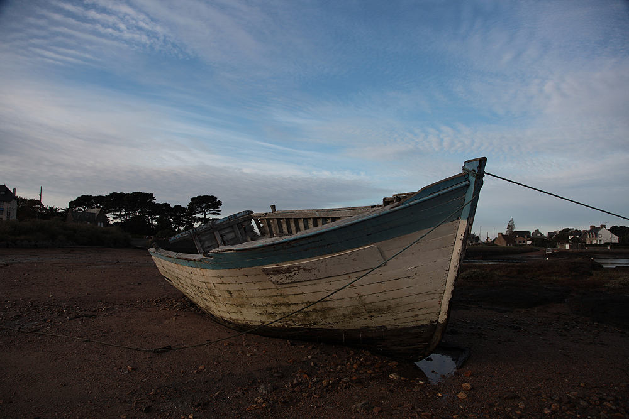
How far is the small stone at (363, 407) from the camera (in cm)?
363.3
